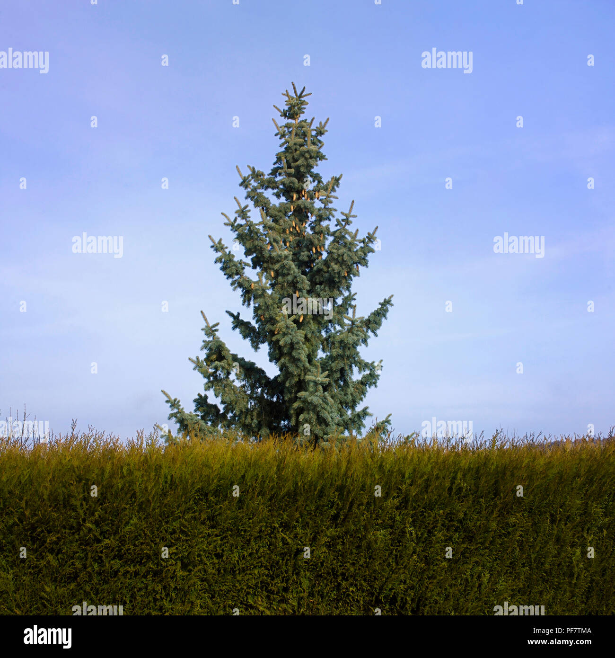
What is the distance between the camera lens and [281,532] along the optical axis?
713cm

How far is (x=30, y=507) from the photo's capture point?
6.79m

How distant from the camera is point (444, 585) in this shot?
7.75 m

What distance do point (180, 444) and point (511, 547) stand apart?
5523 mm

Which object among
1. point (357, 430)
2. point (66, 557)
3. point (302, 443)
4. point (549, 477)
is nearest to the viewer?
point (66, 557)

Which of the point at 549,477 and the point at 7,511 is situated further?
the point at 549,477

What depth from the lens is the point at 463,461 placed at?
8250 mm

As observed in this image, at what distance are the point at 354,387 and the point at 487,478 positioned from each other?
7.41 metres

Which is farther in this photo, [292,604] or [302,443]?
[302,443]

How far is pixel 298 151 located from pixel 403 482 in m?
11.4

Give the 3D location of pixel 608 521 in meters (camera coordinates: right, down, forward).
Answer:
(5.39, 3.45, 9.23)

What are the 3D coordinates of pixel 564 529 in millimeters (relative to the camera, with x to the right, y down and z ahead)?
(4315, 3355, 8656)

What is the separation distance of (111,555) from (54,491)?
1.14 metres

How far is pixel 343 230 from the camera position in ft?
49.3

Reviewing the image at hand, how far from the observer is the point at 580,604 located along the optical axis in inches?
350

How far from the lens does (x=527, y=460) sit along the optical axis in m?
8.64

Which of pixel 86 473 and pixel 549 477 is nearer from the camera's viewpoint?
pixel 86 473

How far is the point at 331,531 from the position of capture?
7293 mm

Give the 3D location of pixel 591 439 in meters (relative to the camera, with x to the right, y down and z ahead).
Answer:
(6.25, 2.42, 11.36)

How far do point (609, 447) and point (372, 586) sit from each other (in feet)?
20.0

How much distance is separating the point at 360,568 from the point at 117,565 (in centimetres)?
334

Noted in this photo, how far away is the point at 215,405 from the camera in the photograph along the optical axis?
48.0 feet

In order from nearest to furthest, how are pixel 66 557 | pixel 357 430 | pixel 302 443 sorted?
1. pixel 66 557
2. pixel 302 443
3. pixel 357 430
